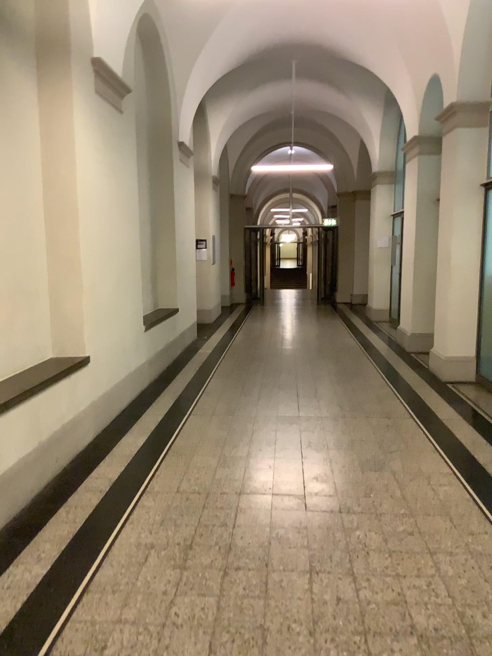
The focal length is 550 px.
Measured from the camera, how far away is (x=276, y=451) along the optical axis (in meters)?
4.05

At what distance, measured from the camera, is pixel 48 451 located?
11.9 feet

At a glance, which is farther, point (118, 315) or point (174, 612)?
point (118, 315)

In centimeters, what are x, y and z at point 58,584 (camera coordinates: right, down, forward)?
(-84, 119, 246)

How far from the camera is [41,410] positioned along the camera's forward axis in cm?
346

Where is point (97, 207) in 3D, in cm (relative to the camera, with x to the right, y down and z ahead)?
(-122, -93, 449)

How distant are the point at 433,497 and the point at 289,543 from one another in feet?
3.45

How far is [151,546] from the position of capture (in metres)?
2.78

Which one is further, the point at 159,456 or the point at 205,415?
the point at 205,415

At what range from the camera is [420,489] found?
3408 millimetres

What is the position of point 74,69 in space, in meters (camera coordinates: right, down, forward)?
(-1.30, -1.91, 4.15)

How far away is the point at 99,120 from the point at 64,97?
0.46 meters

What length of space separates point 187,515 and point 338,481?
1025 millimetres

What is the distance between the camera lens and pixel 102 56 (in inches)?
181

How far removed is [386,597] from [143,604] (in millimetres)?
1048

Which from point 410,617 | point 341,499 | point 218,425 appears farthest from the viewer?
point 218,425

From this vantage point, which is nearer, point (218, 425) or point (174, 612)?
point (174, 612)

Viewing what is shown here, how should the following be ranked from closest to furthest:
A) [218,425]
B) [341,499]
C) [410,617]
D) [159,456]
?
1. [410,617]
2. [341,499]
3. [159,456]
4. [218,425]

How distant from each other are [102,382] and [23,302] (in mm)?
1106

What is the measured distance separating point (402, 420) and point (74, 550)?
2.98 m

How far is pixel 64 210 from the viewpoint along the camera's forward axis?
416 cm

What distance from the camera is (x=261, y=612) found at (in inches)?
89.3

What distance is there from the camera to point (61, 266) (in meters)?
4.18
